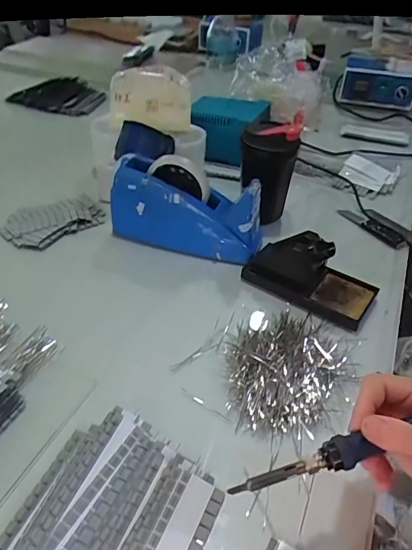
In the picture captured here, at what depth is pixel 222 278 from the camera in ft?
1.912

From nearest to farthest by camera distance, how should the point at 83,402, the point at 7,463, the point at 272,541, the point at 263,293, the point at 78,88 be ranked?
the point at 272,541
the point at 7,463
the point at 83,402
the point at 263,293
the point at 78,88

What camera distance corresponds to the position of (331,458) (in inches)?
11.80

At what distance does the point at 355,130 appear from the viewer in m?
0.943

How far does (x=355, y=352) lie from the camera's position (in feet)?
1.622

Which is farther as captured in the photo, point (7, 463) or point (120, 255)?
point (120, 255)

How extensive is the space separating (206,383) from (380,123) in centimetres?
82.3

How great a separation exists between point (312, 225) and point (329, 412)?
0.395m

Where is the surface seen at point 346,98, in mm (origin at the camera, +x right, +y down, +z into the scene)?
(320, -401, 994)

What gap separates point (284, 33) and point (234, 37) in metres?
0.254

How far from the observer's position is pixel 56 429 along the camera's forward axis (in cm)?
41.1

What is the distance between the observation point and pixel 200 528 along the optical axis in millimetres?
348

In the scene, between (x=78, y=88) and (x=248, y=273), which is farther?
(x=78, y=88)

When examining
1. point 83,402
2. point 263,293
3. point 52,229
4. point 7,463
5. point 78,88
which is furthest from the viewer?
point 78,88

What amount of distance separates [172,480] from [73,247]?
13.85 inches

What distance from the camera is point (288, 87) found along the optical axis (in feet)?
2.452

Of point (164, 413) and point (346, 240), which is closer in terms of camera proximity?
point (164, 413)

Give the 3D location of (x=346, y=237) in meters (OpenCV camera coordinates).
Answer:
(0.223, -0.060, 0.691)

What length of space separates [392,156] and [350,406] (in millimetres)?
633

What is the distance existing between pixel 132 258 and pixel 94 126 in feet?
0.931

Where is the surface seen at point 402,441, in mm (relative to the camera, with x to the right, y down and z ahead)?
(131, 111, 291)

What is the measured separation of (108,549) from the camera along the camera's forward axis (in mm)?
324

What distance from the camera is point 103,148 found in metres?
0.705
